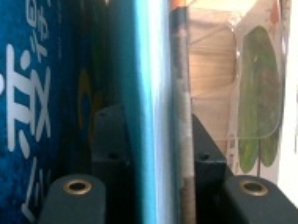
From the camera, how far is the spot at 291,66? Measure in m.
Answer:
About 0.25 meters.
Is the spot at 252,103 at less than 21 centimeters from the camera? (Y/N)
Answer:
N.
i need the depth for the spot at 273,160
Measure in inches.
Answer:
About 10 inches.
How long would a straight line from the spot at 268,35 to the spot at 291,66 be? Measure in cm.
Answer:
About 5 centimeters.
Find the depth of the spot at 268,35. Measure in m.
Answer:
About 0.29 meters.
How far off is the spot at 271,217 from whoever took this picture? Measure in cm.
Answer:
About 7 centimeters.
